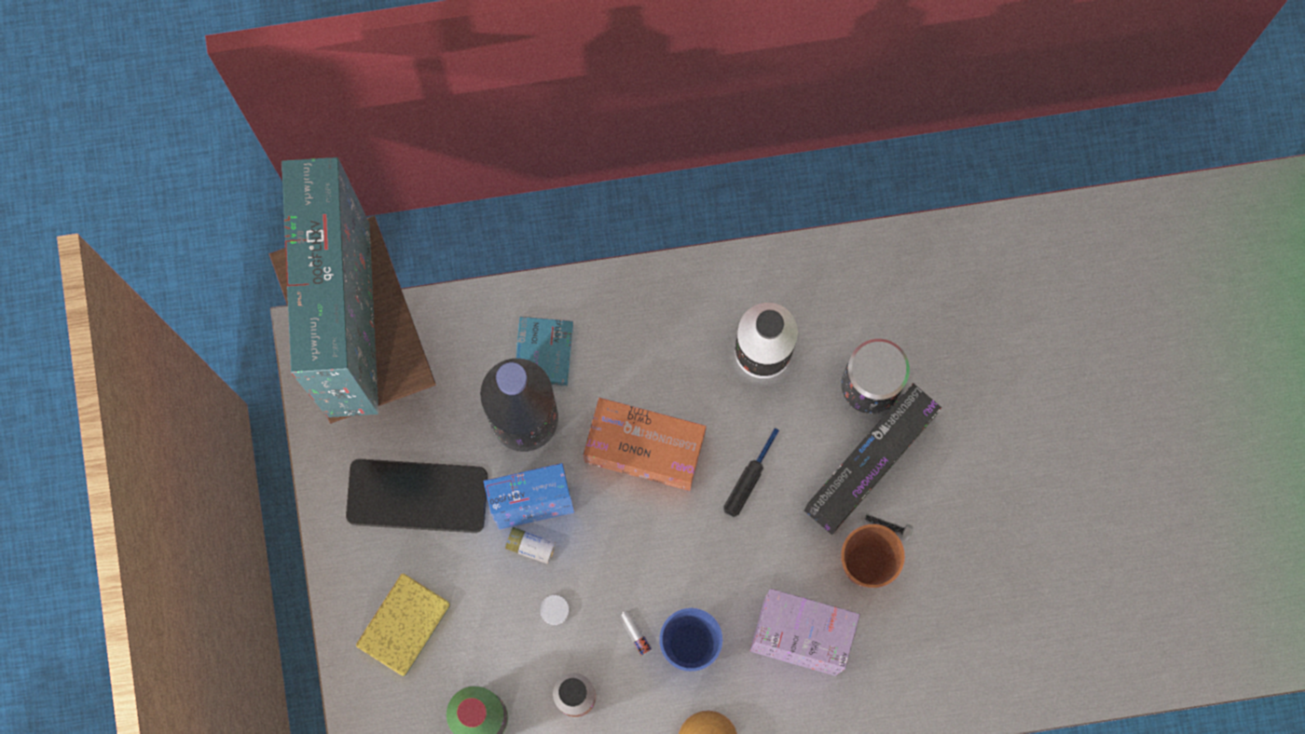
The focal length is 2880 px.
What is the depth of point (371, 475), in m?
3.17
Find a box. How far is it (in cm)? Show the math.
Pixel: (546, 346)
Edge pixels: (516, 348), (570, 353)
Size in the image = √((570 - 516)² + (353 - 348)²) = 54 px
Real size ≈ 6.0 cm
Distance = focal length × real size / size in the image = 2880 × 6.0 / 54 = 320.0 cm
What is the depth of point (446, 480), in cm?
317.1
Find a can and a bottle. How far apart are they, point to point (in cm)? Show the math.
Can: at (874, 375), depth ≈ 307.4 cm
Bottle: at (765, 340), depth ≈ 304.6 cm
Gap in the image plane ≈ 12.3 cm
Depth gap = 307.4 - 304.6 = 2.8 cm
Total distance = √(gap in the image plane² + depth gap²) = √(12.3² + 2.8²) = 12.6 cm
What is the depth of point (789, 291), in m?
3.21
